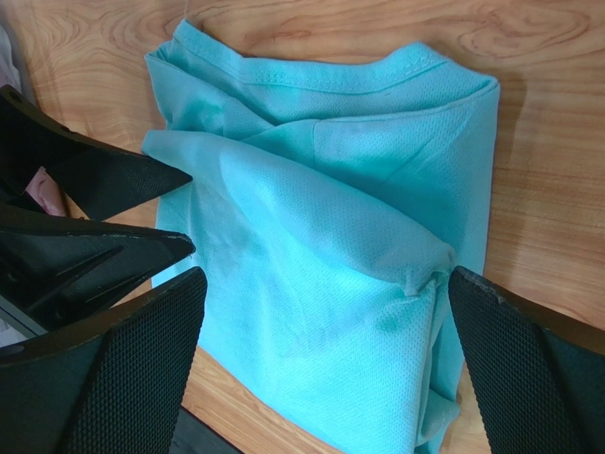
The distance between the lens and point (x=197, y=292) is 14.3cm.
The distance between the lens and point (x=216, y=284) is 28.1cm.
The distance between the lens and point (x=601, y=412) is 6.3cm.
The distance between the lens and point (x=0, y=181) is 23.7cm.
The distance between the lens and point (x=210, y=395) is 40.9cm.
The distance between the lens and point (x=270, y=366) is 25.2cm.
